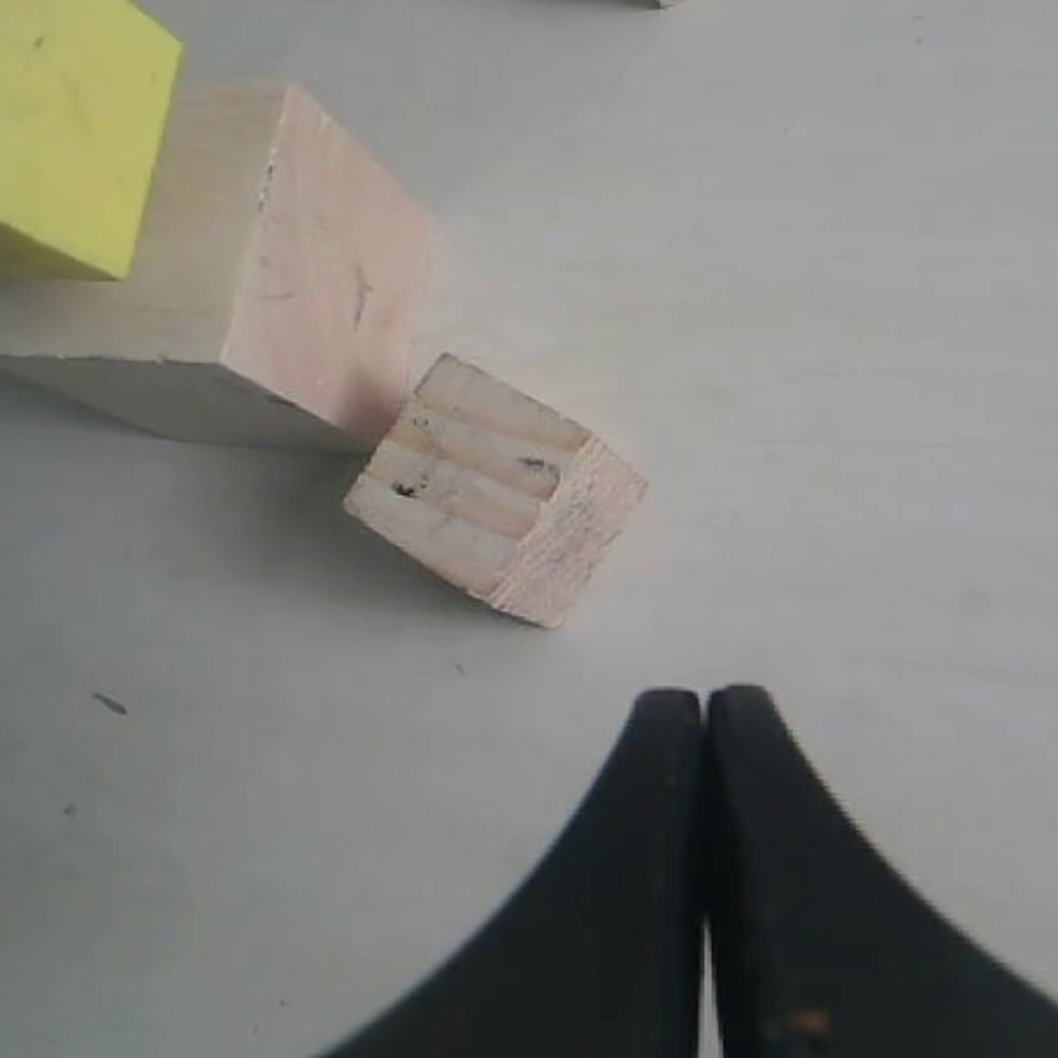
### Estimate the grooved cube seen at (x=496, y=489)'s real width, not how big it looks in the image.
~6.7 cm

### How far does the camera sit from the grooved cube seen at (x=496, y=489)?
~28.5 cm

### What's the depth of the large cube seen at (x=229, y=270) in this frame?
~28.6 cm

